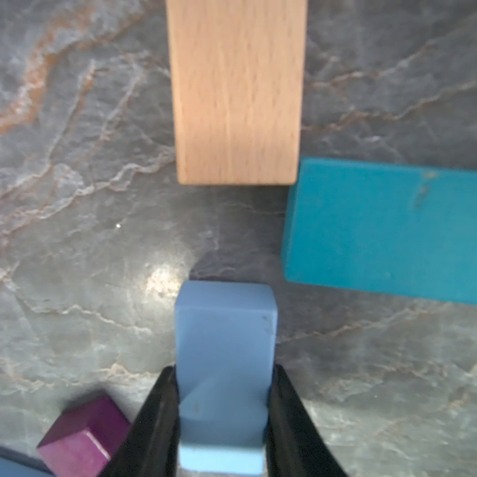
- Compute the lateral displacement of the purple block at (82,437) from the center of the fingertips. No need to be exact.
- Measured left/right from the fingertips, the purple block at (82,437) sits 50 mm to the left.
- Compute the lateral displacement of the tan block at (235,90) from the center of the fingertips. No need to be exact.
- Measured left/right from the fingertips, the tan block at (235,90) sits 3 mm to the right.
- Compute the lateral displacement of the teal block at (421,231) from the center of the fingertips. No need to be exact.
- Measured left/right from the fingertips, the teal block at (421,231) sits 48 mm to the right.
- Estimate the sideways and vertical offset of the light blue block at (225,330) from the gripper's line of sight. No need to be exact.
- For a straight-on approach to the light blue block at (225,330), shift the end effector 2 mm to the right and 29 mm up.
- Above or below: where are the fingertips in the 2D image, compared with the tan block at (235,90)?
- The fingertips appear below the tan block at (235,90) in the 2D image.
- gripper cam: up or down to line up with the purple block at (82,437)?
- In this camera frame, the fingers aim at the purple block at (82,437) once they move down.
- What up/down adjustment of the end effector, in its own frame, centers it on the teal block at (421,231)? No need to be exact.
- In the end effector frame, the vertical misalignment between the approach axis and the teal block at (421,231) is 60 mm up.
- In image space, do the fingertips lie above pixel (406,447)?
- Yes.
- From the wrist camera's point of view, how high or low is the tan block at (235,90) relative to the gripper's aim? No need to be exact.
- In the eye-in-hand camera, the up/down gap between the gripper's aim and the tan block at (235,90) is 88 mm up.
